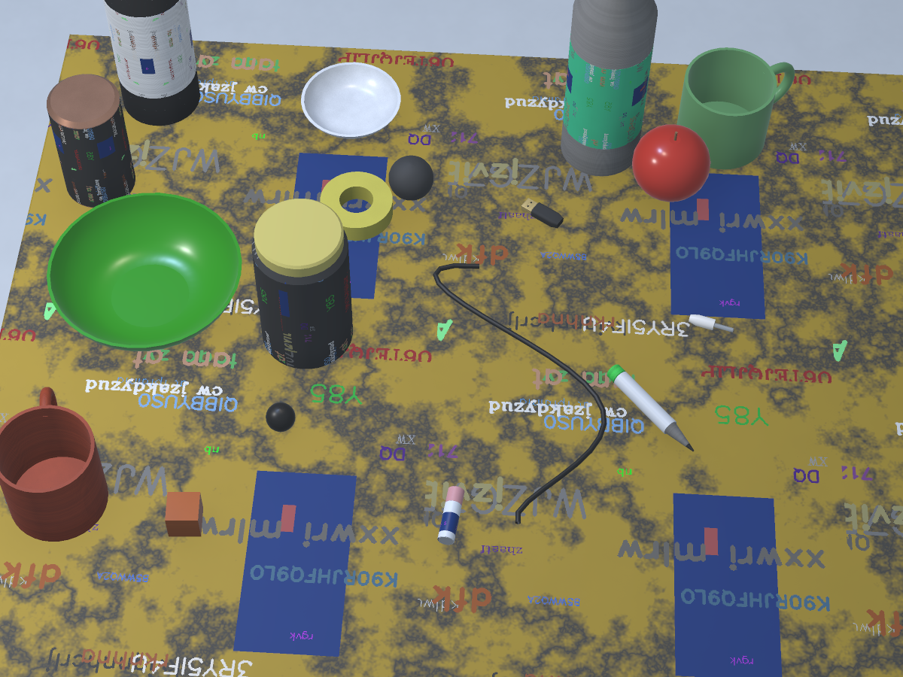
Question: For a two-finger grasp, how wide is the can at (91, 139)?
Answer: 0.06 metres

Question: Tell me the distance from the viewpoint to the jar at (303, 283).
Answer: 1.58 metres

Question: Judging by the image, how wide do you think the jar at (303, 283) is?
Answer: 0.08 metres

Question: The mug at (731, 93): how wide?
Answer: 0.09 metres

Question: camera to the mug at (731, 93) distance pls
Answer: 1.87 metres

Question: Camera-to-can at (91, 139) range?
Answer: 1.71 metres

